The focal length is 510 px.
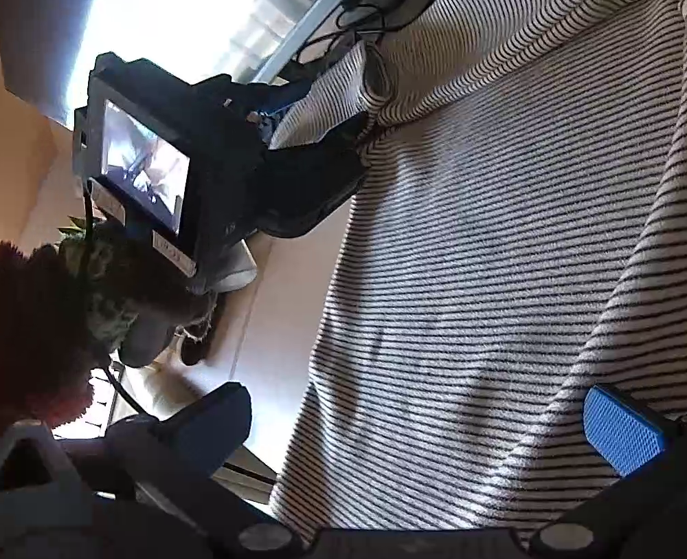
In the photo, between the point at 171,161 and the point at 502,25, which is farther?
the point at 502,25

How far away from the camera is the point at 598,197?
16.3cm

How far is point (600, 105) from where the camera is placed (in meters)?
0.175

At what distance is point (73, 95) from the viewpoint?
642mm

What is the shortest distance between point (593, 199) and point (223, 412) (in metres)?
0.139

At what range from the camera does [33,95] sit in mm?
683

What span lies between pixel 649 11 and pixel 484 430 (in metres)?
0.185

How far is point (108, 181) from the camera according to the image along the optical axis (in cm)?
25.7

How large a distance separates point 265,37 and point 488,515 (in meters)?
0.383

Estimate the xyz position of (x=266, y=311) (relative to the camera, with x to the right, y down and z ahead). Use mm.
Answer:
(-71, 29, 468)

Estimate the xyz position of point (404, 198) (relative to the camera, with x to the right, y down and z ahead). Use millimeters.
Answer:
(35, -46, 292)

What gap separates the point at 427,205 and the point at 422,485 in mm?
142

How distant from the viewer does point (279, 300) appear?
17.40 inches

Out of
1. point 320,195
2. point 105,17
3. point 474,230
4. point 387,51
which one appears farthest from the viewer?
point 105,17

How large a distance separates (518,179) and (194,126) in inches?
5.63

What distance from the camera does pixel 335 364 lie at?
0.307m

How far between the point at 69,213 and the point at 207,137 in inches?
64.24

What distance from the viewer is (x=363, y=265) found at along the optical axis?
313mm

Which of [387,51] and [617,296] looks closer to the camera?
[617,296]

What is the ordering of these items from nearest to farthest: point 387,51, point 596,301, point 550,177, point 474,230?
point 596,301, point 550,177, point 474,230, point 387,51

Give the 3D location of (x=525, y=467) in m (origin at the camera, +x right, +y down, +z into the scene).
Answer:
(0.056, 0.061, 0.149)

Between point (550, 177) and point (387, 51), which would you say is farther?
point (387, 51)

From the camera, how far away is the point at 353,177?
0.279m
